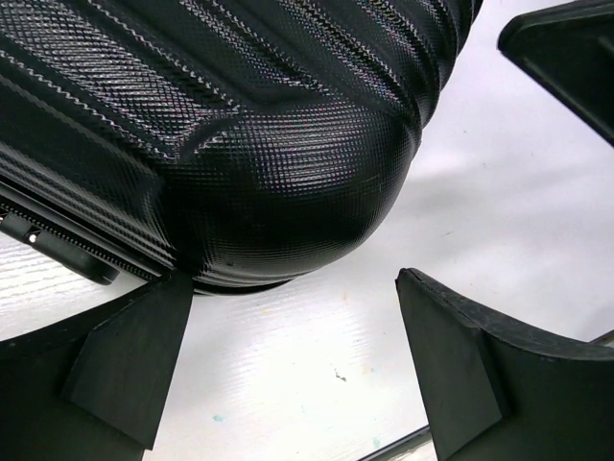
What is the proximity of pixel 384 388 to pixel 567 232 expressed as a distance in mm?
335

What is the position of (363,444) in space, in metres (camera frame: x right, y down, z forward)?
(0.046, 0.178, 0.319)

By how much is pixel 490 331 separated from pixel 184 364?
24.3cm

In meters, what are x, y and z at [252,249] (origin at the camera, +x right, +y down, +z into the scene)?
(-0.015, 0.004, 0.101)

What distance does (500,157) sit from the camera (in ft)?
1.49

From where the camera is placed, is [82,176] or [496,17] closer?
[82,176]

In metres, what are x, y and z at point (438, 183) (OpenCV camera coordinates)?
(0.140, -0.056, 0.404)

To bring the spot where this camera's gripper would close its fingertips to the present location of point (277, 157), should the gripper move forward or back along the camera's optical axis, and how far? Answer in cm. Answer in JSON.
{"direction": "back", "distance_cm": 5.6}

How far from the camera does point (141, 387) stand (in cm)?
10.7

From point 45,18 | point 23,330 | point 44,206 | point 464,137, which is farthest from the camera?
point 464,137

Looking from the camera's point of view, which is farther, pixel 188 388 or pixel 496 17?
pixel 496 17

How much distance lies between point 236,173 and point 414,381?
323mm

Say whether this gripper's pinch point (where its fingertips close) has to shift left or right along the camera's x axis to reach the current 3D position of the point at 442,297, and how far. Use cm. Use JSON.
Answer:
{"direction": "right", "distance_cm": 4.5}

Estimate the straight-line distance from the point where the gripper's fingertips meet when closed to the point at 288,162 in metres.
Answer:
0.07

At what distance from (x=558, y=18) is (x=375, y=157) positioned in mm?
116

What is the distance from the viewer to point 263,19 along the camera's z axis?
3.82 inches

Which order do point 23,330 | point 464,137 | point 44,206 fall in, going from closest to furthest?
point 44,206 < point 23,330 < point 464,137

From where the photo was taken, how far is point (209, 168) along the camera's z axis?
0.09 meters

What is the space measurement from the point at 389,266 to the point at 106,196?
0.982ft

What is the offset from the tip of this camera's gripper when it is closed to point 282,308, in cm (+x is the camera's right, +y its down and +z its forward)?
(-1.7, 4.4, 16.1)

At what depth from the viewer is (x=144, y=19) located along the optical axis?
0.09 metres

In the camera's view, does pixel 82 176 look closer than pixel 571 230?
Yes

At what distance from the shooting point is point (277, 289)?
313mm

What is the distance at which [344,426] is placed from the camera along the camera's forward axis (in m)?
0.32

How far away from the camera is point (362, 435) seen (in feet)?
1.05

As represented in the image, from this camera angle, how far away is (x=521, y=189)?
459mm

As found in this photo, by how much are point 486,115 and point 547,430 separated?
46.7cm
